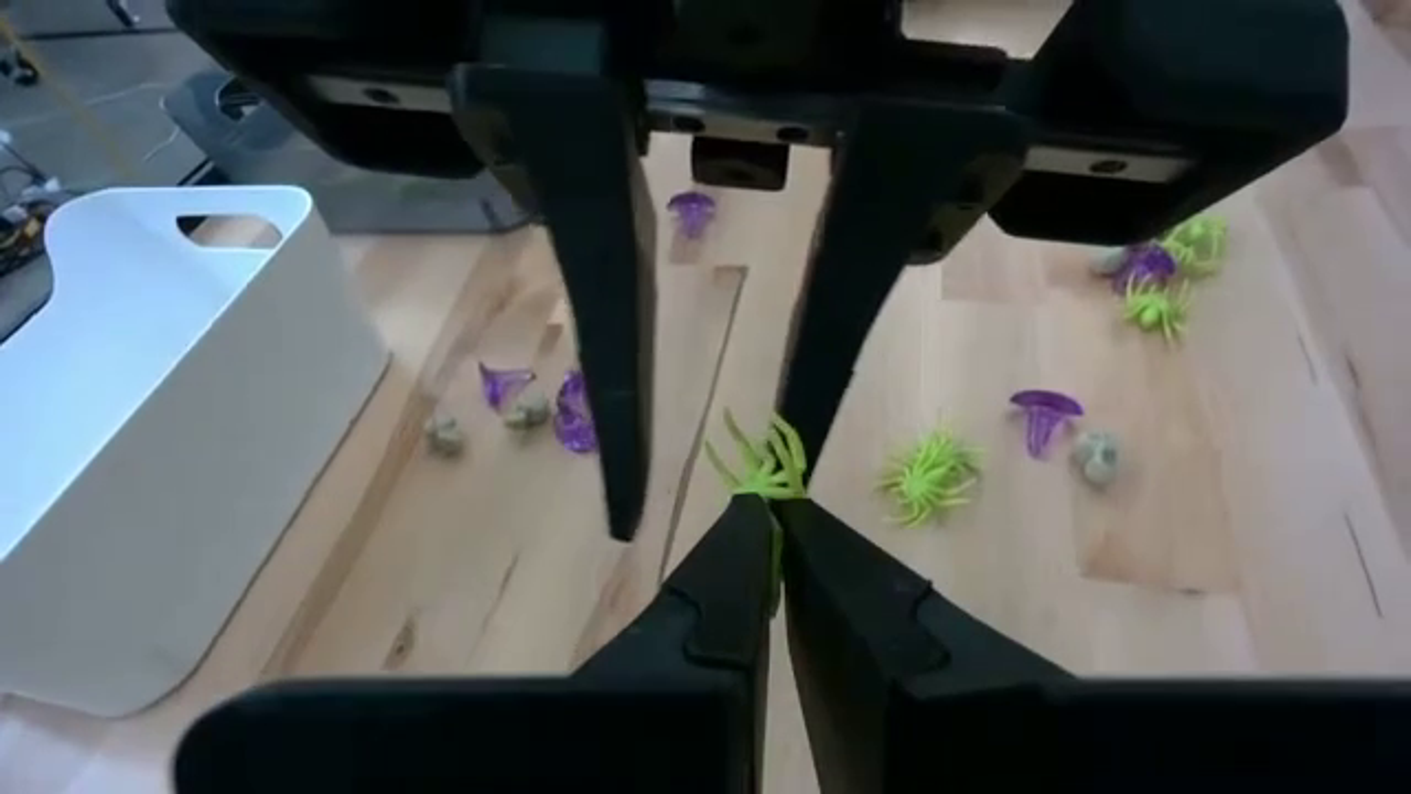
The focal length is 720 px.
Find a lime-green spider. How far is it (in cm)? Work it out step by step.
Position in the image: (929, 477)
Edges: (892, 495), (977, 452)
Size in pixels = sqrt((977 - 892)^2 + (495 - 452)^2) = 95 px
Actual size: about 3.5 cm
Distance from the camera = focal length * actual size / size in pixels = 720 * 3.5 / 95 = 26.5 cm
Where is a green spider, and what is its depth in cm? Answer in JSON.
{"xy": [1193, 241], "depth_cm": 29.3}
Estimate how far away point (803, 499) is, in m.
0.10
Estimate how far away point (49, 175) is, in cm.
253.9
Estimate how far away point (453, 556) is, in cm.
26.0
